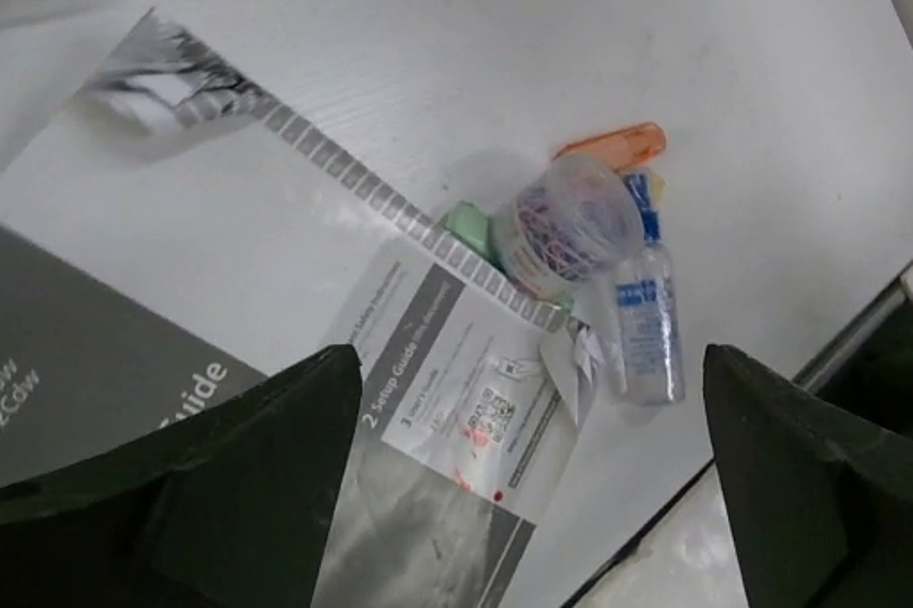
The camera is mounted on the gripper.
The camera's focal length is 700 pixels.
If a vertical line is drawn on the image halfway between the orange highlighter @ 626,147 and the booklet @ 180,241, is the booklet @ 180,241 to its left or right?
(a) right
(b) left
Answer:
b
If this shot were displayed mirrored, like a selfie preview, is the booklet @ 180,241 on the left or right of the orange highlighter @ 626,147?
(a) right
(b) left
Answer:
a
